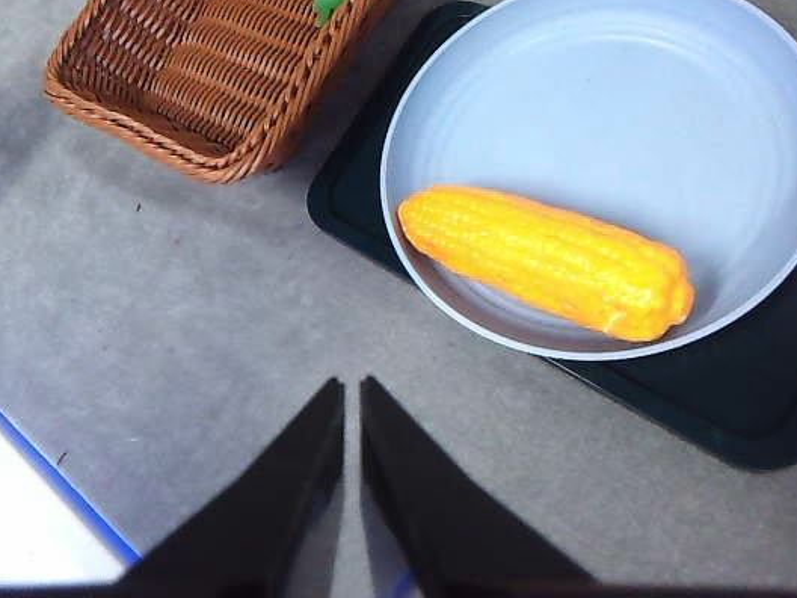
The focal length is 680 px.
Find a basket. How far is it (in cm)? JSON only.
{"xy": [207, 77], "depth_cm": 46.0}
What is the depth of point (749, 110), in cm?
31.9
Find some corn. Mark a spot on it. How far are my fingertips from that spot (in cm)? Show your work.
Where the fingertips would meet: at (354, 397), depth: about 12.3 cm
Corn: at (589, 272), depth: about 27.8 cm
Forward = object depth - fingertip depth = 27.8 - 12.3 = 15.5 cm
Right of the fingertips: about 9.7 cm
Down from the fingertips: about -1.4 cm
Total distance = sqrt(forward^2 + right^2 + down^2) = sqrt(15.5^2 + 9.7^2 + (-1.4)^2) = 18.3 cm
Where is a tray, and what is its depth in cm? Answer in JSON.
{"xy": [737, 390], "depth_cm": 28.3}
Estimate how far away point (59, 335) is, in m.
0.433
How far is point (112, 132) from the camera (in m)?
0.396
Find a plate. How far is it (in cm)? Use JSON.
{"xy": [640, 100], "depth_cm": 34.4}
